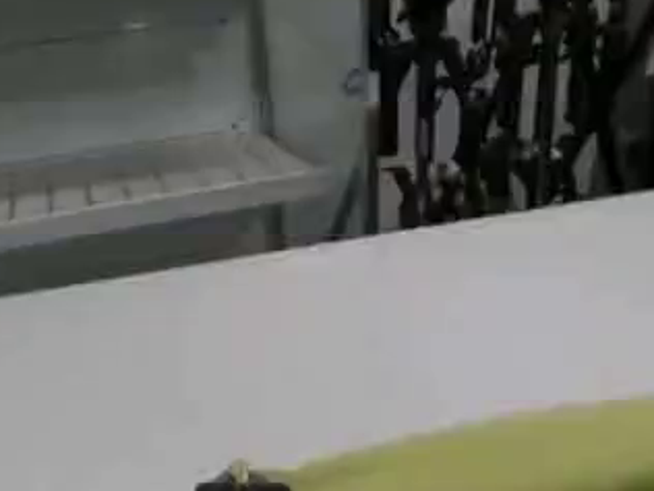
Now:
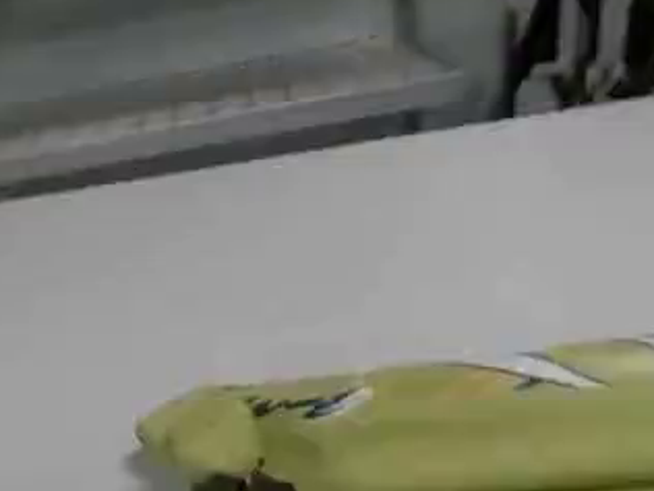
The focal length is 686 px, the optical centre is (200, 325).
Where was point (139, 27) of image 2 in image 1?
[3, 109]
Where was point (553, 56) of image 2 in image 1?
[395, 152]
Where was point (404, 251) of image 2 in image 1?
[343, 382]
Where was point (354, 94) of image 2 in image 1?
[227, 186]
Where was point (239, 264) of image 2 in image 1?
[178, 398]
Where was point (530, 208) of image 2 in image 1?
[446, 332]
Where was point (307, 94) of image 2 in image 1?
[181, 184]
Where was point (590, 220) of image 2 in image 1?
[503, 347]
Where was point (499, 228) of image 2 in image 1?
[425, 356]
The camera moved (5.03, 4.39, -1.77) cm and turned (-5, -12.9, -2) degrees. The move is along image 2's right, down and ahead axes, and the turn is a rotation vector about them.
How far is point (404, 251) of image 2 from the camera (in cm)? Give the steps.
Same point in image 1: (343, 382)
Lens distortion: small
Without the rotation = (343, 382) rotated by (5, 12.9, 2) degrees = (513, 332)
Shift in x = 513 − 404 = 109 px
Pixels from centre = 513 − 200 = 313 px
Depth = (focal length × move right − pixels from centre × move ahead) ÷ shift = (686 × 5.03 − 313 × (-1.77)) ÷ 109 = (3450.58 − (-554.01)) ÷ 109 = 4004.59 ÷ 109 = 36.7 cm
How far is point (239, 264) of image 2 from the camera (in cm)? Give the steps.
Same point in image 1: (178, 398)
Lens distortion: small
Without the rotation = (178, 398) rotated by (5, 12.9, 2) degrees = (332, 340)
Shift in x = 332 − 239 = 93 px
Pixels from centre = 332 − 200 = 132 px
Depth = (focal length × move right − pixels from centre × move ahead) ÷ shift = (686 × 5.03 − 132 × (-1.77)) ÷ 93 = (3450.58 − (-233.64)) ÷ 93 = 3684.22 ÷ 93 = 39.6 cm
